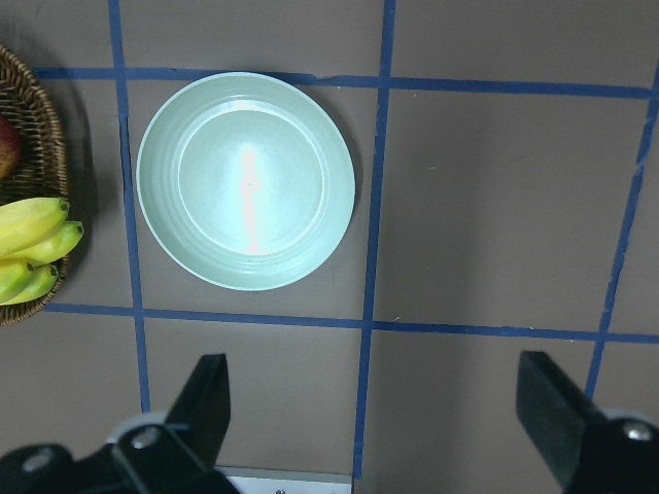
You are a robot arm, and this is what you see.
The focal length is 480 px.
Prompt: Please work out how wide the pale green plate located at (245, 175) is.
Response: Approx. 19.8 centimetres.

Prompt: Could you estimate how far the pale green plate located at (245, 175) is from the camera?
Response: Approx. 44.8 centimetres.

